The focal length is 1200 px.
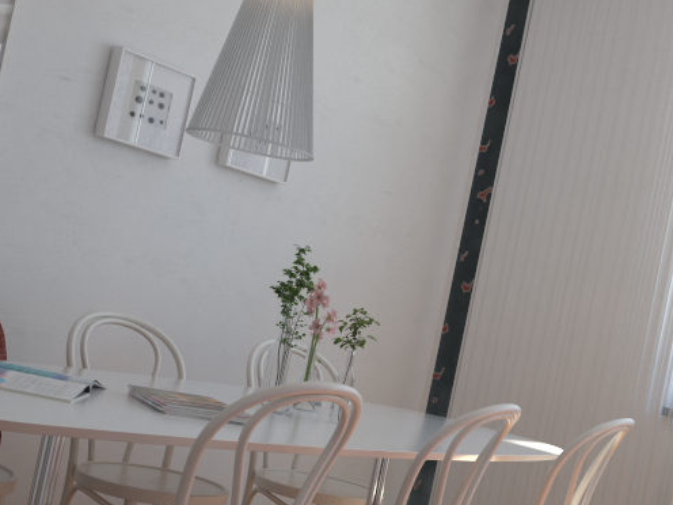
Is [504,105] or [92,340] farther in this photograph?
[504,105]

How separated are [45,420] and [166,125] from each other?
6.24 ft

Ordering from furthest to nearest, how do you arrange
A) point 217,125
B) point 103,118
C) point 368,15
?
point 368,15
point 103,118
point 217,125

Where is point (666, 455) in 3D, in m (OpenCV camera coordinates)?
(1.22, 0.75, 4.36)

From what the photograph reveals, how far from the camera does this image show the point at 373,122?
4.66m

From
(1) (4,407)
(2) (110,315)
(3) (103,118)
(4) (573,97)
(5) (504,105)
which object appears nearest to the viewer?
(1) (4,407)

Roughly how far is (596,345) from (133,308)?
1.82 m

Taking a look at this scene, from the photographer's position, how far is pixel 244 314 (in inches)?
167

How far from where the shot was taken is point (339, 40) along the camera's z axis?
445 centimetres

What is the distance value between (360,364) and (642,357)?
111 centimetres

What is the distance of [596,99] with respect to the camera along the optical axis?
15.7 feet

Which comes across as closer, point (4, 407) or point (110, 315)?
point (4, 407)

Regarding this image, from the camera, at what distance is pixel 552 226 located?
4811 millimetres

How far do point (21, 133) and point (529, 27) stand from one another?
7.82 feet

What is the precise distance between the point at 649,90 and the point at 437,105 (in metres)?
0.87

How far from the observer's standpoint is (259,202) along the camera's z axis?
4.24 meters

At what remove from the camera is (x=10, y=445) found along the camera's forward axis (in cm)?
357

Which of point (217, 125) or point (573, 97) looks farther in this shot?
point (573, 97)

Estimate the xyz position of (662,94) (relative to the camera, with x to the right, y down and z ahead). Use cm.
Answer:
(127, -61, 461)

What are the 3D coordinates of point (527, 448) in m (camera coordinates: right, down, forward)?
(0.53, 0.55, 3.33)

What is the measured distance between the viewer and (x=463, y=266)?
517 centimetres

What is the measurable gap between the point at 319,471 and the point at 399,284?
2677 millimetres

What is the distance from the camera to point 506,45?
5.20 m
